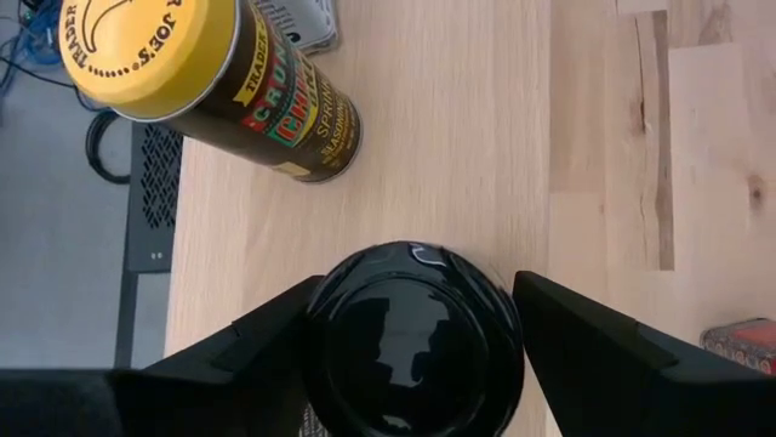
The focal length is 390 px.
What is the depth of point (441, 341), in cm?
7.2
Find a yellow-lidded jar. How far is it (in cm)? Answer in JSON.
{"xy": [199, 67], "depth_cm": 9.8}
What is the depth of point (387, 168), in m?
0.188
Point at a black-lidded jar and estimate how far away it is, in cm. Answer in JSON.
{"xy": [412, 334], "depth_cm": 7.3}
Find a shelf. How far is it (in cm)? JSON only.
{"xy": [486, 145], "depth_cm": 17.6}
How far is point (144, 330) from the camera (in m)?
1.264
